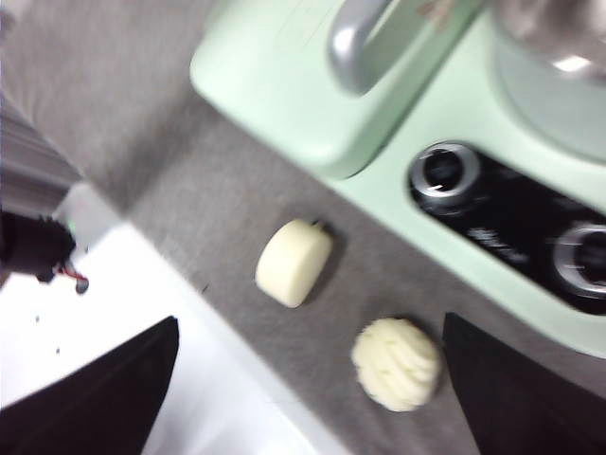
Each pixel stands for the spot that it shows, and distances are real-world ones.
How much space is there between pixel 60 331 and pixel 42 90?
1.059 feet

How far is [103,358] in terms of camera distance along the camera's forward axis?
0.096 m

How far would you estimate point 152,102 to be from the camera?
46.6 centimetres

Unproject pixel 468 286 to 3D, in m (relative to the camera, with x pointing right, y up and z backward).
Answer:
(0.107, -0.041, -0.292)

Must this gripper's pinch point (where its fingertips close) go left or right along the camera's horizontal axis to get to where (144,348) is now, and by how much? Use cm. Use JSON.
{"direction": "left", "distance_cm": 4.0}

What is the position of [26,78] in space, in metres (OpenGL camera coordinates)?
(-0.389, 0.202, -0.584)

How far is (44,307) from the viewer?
0.462m

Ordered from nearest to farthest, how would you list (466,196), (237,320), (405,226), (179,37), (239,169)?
(466,196) < (405,226) < (237,320) < (239,169) < (179,37)

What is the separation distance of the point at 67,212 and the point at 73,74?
0.186 metres

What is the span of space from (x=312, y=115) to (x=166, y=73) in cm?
27.1

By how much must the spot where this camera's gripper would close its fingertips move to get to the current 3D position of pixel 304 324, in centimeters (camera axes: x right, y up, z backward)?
(-0.6, -4.8, -21.2)

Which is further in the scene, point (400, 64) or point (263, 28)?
point (263, 28)

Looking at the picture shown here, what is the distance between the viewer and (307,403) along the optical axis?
1.050 feet

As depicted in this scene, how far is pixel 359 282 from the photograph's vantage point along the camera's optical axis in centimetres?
32.4

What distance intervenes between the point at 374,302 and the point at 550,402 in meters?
0.241

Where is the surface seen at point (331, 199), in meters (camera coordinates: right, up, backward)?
(0.017, 0.022, -0.350)

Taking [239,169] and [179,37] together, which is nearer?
[239,169]

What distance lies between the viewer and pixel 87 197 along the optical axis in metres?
0.474

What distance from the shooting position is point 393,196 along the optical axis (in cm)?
26.9

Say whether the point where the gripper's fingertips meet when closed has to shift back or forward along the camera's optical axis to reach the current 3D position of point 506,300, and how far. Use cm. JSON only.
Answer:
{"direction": "forward", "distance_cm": 10.7}

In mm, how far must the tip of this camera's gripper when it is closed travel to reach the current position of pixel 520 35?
148

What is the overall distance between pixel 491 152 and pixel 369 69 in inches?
3.40

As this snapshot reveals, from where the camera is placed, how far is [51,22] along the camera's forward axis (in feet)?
1.939

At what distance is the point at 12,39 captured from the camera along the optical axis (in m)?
0.627

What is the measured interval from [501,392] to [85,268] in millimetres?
451

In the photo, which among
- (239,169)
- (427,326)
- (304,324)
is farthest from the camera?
(239,169)
